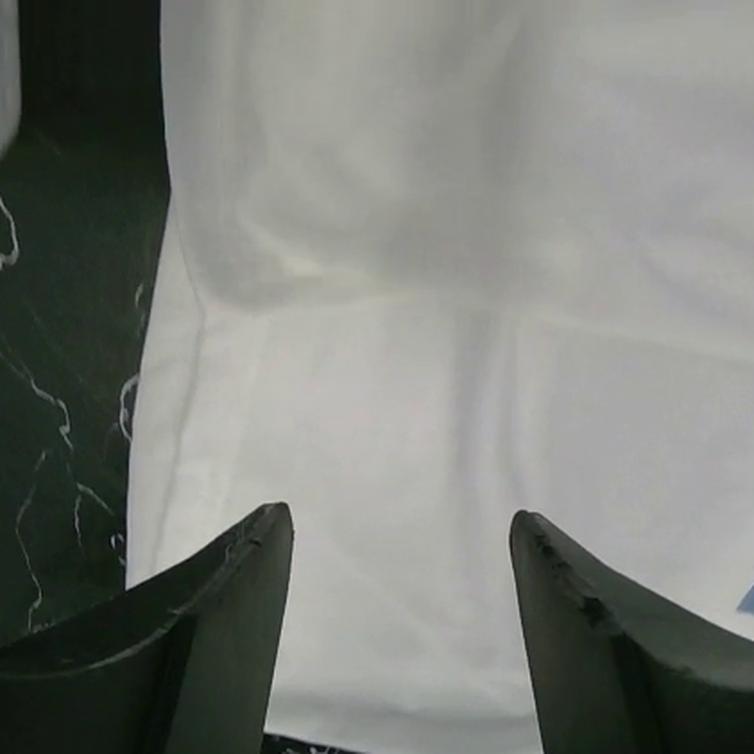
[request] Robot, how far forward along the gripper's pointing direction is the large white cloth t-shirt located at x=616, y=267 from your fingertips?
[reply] approximately 0.085 m
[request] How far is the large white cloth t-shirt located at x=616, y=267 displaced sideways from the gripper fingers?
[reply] right: 0.060 m
